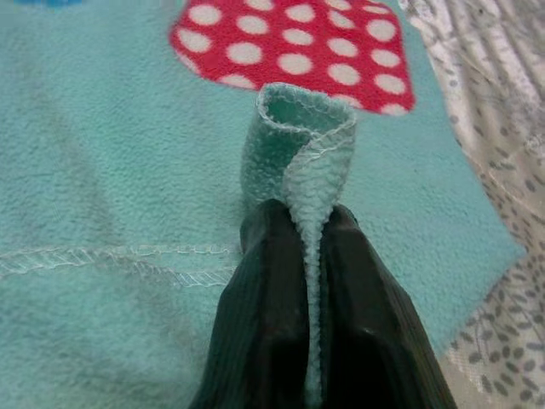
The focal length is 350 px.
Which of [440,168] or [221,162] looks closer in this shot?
[221,162]

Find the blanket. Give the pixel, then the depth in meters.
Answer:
[298,153], 0.090 meters

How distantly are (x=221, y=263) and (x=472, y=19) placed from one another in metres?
0.324

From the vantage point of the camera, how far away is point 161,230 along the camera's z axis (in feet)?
0.331

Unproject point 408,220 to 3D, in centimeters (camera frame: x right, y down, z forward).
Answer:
(5.1, 0.6, 13.0)

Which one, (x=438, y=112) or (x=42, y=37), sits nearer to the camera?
(x=42, y=37)

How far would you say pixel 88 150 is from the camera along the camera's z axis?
11.0 cm

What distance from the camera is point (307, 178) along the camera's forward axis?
8.5 cm

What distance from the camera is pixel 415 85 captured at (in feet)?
0.649

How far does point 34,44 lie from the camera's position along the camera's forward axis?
0.135m

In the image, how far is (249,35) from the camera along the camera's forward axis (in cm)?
18.3

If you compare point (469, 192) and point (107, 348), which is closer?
point (107, 348)

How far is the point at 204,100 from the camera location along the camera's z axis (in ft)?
0.458

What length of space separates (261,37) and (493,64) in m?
0.184

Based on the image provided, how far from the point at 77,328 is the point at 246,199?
57 mm

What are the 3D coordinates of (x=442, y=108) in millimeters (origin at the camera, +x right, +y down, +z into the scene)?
(95, -53, 193)

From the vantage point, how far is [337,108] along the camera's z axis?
0.088 metres

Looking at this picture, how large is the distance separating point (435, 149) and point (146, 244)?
13.7cm
